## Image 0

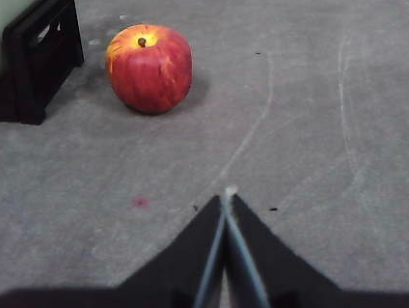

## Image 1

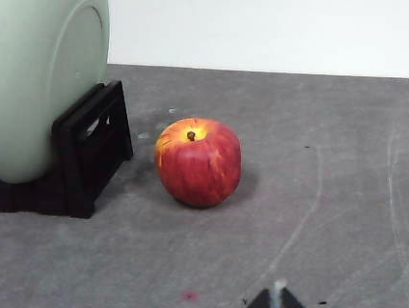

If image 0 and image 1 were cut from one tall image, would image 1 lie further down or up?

up

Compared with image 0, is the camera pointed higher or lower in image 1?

higher

